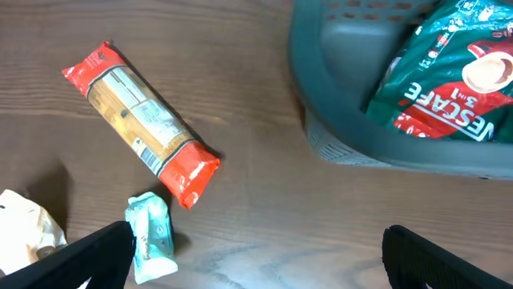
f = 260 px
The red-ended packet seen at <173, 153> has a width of 81 mm.
